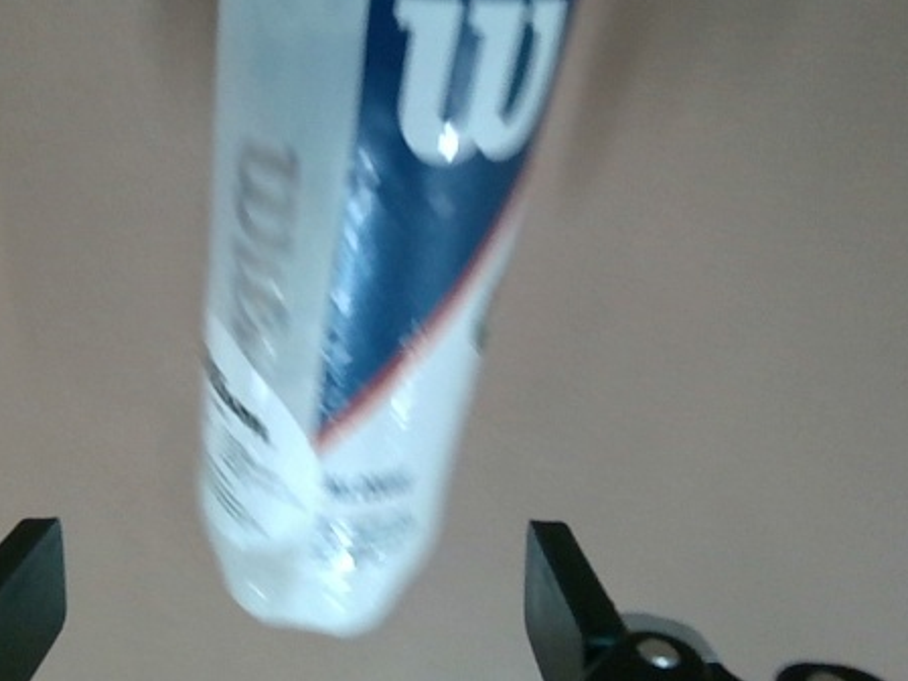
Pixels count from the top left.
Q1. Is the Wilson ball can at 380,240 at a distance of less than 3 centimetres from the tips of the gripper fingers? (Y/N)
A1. N

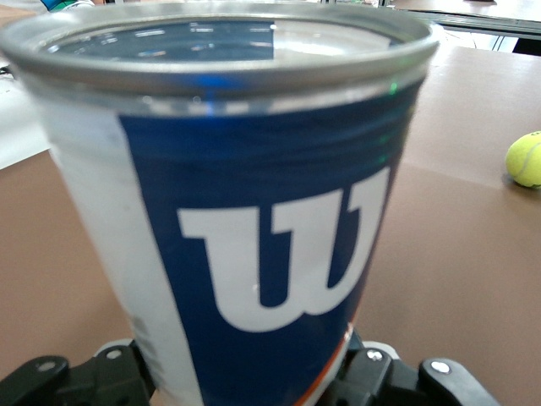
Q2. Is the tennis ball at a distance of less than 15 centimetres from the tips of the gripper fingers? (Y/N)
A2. N

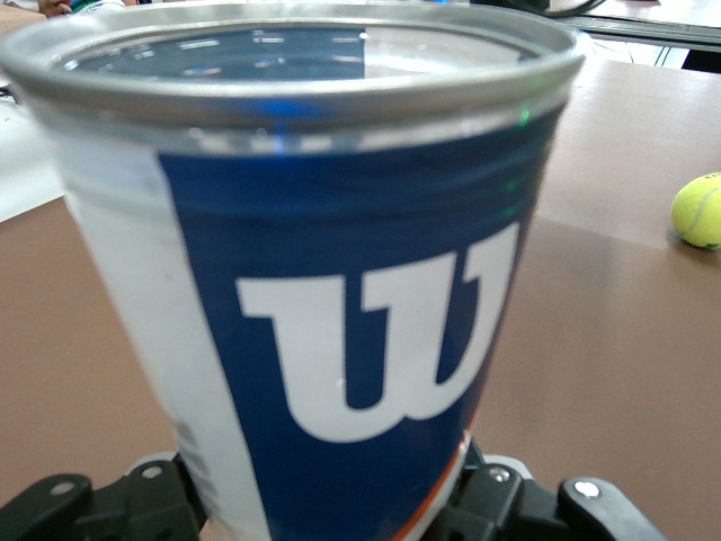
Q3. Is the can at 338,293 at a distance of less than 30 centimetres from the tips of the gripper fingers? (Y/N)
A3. Y

